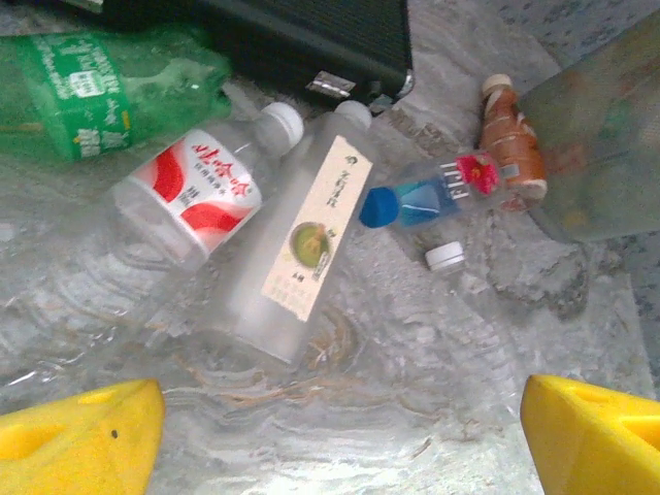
Query: When handing tools across in bottom-to-top image order, which of the orange-brown bottle at [507, 133] or the blue cap at [378, 211] passes over last?
Result: the orange-brown bottle
Query: Suppose the image is mirrored top-to-bottom; is the green bottle at [86, 95] then positioned lower in it than the blue cap at [378, 211]?
Result: yes
Query: As the camera sees it, on which side, right or left, is the blue cap at [378, 211] free to be touched without a sideways swipe also catching the orange-brown bottle at [507, 133]?
Result: left
Query: So that the arms' paths don't cross, which object should the left-hand arm in the image handle, the orange-brown bottle at [507, 133] or the green bottle at [86, 95]?
Result: the green bottle
Query: Which side edge of the image does the blue cap at [378, 211] manage to be nearer to than the green bottle at [86, 95], right or left?
Result: right
